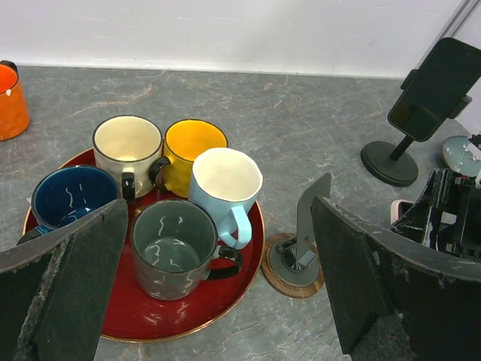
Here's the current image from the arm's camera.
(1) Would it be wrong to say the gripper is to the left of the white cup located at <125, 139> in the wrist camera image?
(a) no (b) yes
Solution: b
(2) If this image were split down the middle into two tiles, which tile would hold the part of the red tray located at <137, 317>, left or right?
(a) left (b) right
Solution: a
